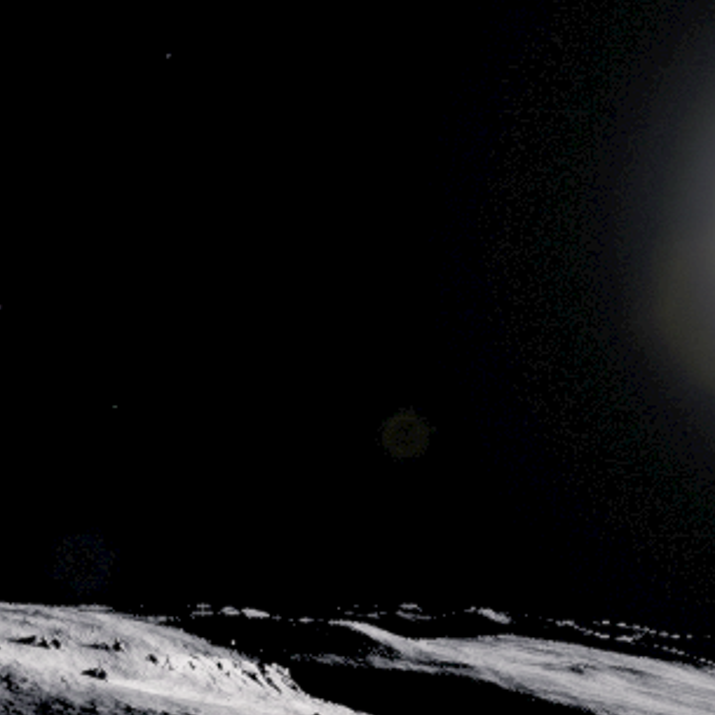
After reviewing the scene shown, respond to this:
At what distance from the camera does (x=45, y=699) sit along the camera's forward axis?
6182 cm

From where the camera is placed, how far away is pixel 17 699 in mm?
60667

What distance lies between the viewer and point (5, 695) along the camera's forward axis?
6188cm

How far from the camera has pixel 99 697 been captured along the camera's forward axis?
65.7 metres
